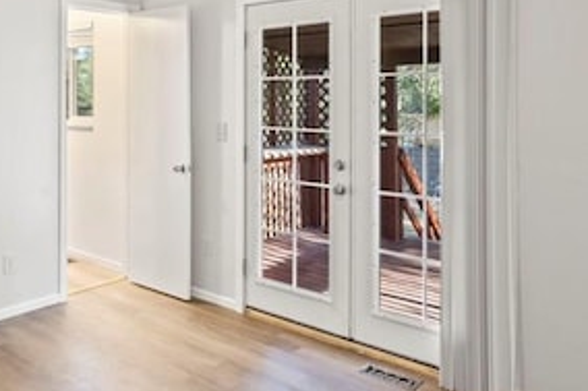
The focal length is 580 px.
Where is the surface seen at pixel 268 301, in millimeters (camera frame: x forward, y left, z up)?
(4136, 210, -703)

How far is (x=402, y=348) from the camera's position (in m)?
3.65

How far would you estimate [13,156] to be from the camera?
3623 millimetres

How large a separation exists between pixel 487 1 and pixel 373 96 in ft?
2.59

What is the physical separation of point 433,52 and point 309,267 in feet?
5.07

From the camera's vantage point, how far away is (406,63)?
3419mm

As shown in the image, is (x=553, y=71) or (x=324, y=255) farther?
(x=324, y=255)

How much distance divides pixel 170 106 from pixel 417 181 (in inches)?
71.5

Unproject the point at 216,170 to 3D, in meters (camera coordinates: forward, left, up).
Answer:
(4.19, 0.57, 0.18)

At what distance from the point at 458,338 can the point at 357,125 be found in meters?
1.24

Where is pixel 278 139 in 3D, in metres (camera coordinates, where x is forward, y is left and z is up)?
(3.94, 0.12, 0.38)

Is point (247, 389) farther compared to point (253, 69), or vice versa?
point (253, 69)

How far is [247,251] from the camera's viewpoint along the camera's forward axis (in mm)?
4162

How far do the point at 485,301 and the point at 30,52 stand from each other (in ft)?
10.1

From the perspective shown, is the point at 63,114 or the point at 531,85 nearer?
the point at 531,85

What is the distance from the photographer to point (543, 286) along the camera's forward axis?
317cm

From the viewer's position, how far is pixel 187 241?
4.27 m

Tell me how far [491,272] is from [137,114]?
8.76 ft

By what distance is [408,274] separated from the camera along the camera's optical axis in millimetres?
3594

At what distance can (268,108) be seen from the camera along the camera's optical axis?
12.9 ft

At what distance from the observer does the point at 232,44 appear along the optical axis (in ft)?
13.0
